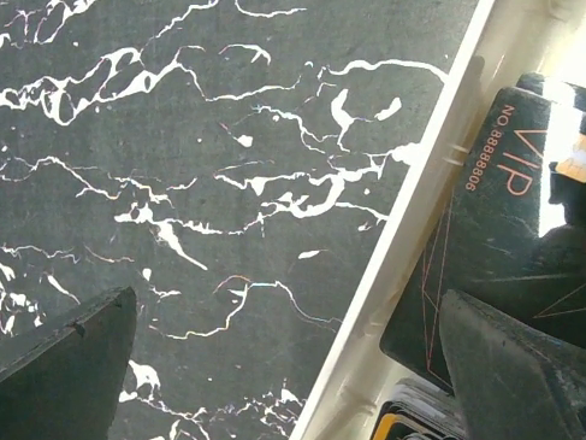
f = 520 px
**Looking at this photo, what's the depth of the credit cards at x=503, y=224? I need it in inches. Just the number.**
5.7

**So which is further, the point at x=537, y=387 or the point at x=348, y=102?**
point at x=348, y=102

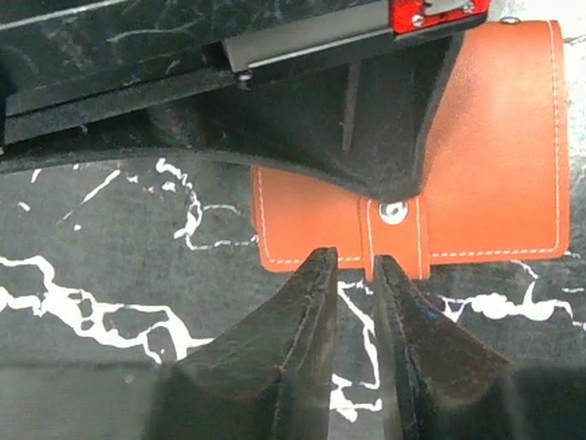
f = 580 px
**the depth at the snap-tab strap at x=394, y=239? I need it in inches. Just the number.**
7.5

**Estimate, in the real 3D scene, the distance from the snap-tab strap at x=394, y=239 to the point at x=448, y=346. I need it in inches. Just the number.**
4.3

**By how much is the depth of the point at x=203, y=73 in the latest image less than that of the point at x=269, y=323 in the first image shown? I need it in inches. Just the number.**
5.2

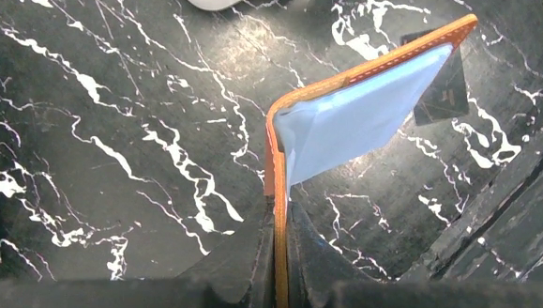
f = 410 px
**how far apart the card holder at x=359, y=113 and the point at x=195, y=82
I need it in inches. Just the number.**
10.0

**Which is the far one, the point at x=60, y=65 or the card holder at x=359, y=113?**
point at x=60, y=65

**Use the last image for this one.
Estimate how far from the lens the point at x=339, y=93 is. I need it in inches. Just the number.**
5.2

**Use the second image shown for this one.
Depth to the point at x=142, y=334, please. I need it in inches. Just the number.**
8.9

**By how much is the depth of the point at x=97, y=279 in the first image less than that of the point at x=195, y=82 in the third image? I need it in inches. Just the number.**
3.2

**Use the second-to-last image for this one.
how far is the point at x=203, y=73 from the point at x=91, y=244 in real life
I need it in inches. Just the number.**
5.4

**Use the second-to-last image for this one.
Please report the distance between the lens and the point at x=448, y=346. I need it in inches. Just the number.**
3.3

